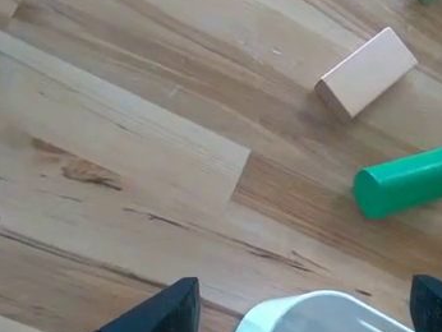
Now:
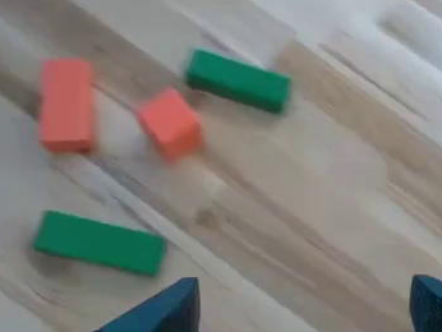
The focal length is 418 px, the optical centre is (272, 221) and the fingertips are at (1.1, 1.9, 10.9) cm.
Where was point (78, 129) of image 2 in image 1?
out of view
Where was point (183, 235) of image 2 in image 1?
[0, 35]
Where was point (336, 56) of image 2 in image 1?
out of view
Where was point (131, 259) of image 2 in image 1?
out of view
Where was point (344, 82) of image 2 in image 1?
out of view
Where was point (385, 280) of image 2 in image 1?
[258, 56]
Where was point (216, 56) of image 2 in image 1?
out of view
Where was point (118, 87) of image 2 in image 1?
out of view
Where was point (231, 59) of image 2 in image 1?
out of view
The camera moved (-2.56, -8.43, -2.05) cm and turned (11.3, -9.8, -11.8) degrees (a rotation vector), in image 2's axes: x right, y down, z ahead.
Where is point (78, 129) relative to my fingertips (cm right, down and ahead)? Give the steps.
Match in image 1: out of view, so can't triangulate
Depth by eye ≈ 27.1 cm
Right of the camera = (x − centre x) × depth / focal length = (78 − 272) × 27.1 / 418 = -12.6 cm
Down from the camera = (y − centre y) × depth / focal length = (129 − 221) × 27.1 / 418 = -6.0 cm
Offset = (right, down, depth) − fingertips = (-12.6, -6.0, 27.1) − (1.1, 1.9, 10.9) = (-13.7, -7.9, 16.2) cm
Would the fingertips close on that exact spot? no
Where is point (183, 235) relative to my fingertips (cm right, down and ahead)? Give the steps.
Match in image 1: (0, 35)
Lens distortion: small
With the camera's turn undone = (0, 35) rotated by (-11.3, 9.8, 11.8) degrees = (135, 100)
Parallax in y = 100 − 235 = -135 px
Pixels from centre = 100 − 221 = -121 px
Depth = (focal length × move down − pixels from centre × move ahead) / parallax = (418 × (-8.43) − (-121) × (-2.05)) / (-135) = (-3523.74 − 248.05) / (-135) = -3771.79 / (-135) = 27.9 cm
Right of the camera = (x − centre x) × depth / focal length = (183 − 272) × 27.9 / 418 = -5.9 cm
Down from the camera = (y − centre y) × depth / focal length = (235 − 221) × 27.9 / 418 = 0.9 cm
Offset = (right, down, depth) − fingertips = (-5.9, 0.9, 27.9) − (1.1, 1.9, 10.9) = (-7.0, -1.0, 17.0) cm
Would the fingertips close on that exact spot? no
